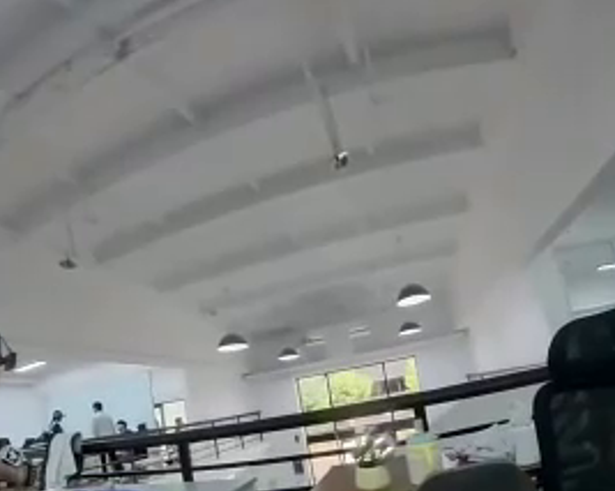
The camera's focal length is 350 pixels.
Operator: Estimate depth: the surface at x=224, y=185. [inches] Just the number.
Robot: 171.0
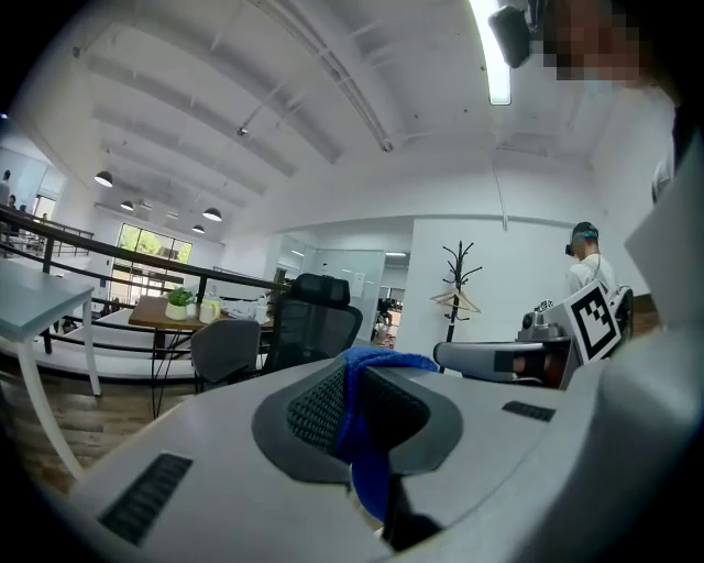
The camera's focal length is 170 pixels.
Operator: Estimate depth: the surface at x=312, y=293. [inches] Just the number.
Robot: 38.5
